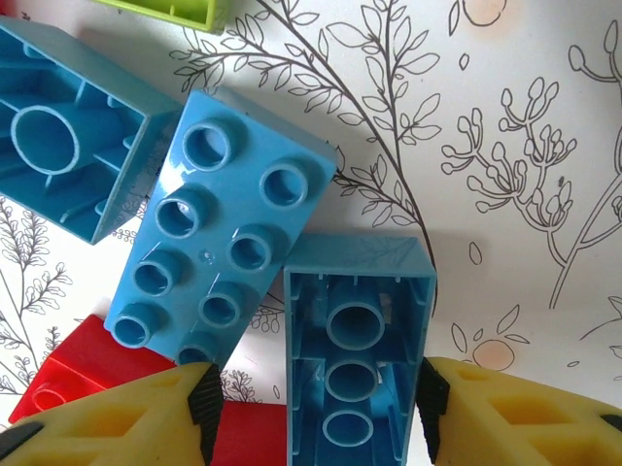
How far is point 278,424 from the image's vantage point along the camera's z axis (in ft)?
0.40

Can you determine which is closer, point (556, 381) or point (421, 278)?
point (421, 278)

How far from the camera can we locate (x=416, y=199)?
96 millimetres

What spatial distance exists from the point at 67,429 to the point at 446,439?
70 mm

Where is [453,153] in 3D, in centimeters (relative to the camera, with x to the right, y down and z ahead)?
(3.4, -1.9, 9.2)

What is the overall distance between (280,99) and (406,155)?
0.109 ft

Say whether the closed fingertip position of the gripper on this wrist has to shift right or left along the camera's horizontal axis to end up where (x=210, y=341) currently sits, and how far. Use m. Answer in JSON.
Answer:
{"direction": "left", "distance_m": 0.027}

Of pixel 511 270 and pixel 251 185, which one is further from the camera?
pixel 511 270

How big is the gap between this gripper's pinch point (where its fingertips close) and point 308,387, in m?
0.01

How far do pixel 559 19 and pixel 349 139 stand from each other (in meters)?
0.05

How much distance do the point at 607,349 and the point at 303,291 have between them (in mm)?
93

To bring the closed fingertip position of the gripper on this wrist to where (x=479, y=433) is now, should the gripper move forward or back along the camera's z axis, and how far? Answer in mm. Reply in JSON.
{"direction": "back", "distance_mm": 31}

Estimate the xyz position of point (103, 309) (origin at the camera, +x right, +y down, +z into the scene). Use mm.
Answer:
(-64, 23, 114)

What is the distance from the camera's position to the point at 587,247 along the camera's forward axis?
9.9 centimetres

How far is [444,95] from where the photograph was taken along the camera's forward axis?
0.09 metres

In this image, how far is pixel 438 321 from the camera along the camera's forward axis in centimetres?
11.0

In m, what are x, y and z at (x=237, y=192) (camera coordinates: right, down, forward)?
(-0.016, -0.009, 0.081)

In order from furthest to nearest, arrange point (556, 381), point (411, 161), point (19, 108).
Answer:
point (556, 381), point (411, 161), point (19, 108)

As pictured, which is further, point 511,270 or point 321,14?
point 511,270

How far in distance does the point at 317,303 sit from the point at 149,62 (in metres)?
0.07

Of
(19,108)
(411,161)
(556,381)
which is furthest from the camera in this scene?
(556,381)

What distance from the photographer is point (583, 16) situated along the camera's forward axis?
0.260ft

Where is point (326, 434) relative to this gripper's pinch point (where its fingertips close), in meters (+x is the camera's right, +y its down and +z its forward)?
(0.002, 0.016, 0.003)

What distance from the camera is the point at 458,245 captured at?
10.0cm

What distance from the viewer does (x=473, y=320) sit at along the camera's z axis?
0.11 meters

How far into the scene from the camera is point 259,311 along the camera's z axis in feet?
0.37

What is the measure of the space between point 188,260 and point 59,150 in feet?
0.11
